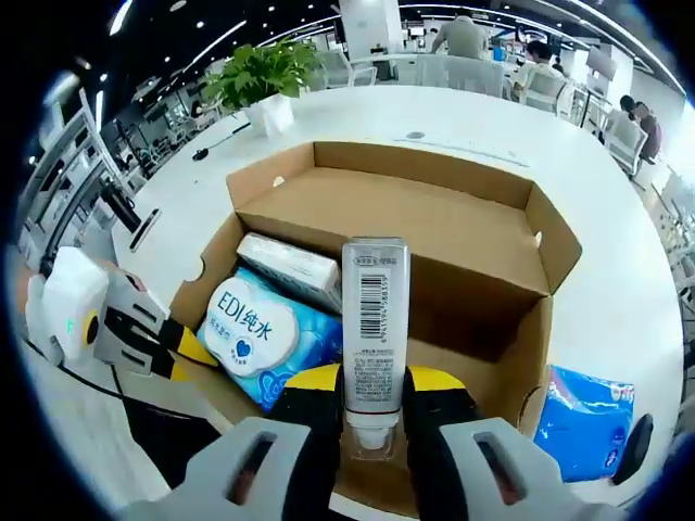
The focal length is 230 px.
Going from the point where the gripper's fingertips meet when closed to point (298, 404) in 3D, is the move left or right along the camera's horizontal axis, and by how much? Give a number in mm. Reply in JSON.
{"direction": "left", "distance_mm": 36}

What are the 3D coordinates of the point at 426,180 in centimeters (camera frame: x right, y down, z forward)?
(7.4, -10.3, 25.8)

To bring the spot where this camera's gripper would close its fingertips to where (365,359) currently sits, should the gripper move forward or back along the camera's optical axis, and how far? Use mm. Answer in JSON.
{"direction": "back", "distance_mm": 34}

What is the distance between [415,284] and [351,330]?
91 millimetres

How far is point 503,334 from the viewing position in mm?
172

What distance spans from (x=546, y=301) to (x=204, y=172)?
85.0 centimetres

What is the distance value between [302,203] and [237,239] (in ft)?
0.275

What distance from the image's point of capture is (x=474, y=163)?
219mm

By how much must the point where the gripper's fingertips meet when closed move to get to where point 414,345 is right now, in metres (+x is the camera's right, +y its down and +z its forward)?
(0.034, 0.018, 0.071)

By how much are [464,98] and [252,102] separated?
2.300 feet

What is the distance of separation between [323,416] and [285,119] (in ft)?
2.523

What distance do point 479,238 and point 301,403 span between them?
0.164m

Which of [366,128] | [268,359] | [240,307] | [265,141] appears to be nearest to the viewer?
[268,359]

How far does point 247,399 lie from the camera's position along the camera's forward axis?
153 mm

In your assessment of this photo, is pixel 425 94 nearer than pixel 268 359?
No

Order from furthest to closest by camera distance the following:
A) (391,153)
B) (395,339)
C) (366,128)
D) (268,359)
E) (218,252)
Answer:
(366,128) > (391,153) > (218,252) > (268,359) > (395,339)

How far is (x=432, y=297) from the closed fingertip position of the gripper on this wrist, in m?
0.071

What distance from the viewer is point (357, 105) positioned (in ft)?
2.061

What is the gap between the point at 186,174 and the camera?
2.070 feet

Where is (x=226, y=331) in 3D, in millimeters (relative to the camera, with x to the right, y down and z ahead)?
(-122, 58, 169)

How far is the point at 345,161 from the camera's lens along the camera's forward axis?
288 millimetres

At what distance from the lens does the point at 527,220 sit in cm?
19.6

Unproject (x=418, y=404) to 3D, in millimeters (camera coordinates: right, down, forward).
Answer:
(20, 51, 72)

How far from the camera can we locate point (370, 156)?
10.63 inches

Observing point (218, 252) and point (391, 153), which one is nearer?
point (218, 252)

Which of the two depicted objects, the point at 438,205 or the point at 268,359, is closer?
the point at 268,359

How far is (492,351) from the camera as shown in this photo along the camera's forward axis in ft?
0.586
